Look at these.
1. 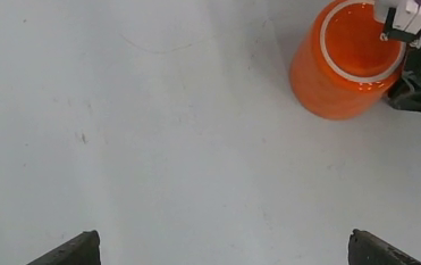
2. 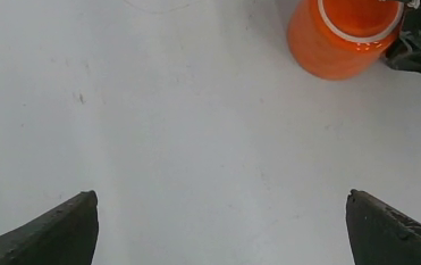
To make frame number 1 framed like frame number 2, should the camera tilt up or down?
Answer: Down
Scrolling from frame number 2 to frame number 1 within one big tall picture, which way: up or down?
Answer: Up
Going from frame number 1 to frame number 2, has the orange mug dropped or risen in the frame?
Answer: Risen
